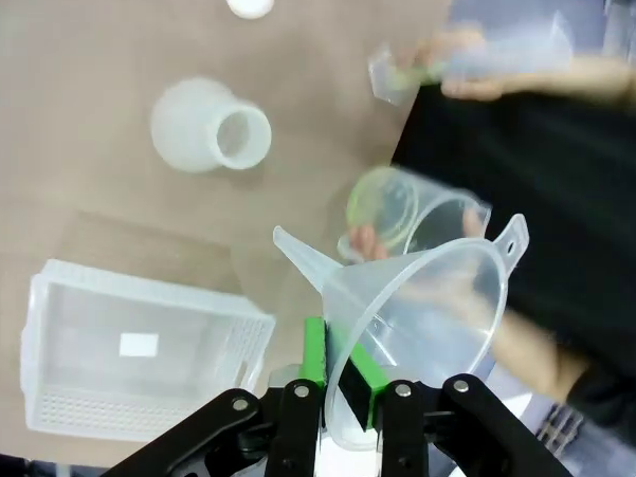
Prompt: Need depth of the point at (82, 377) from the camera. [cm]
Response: 41.7

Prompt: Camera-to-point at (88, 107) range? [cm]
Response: 33.9

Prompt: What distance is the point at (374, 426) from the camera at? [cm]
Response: 10.5

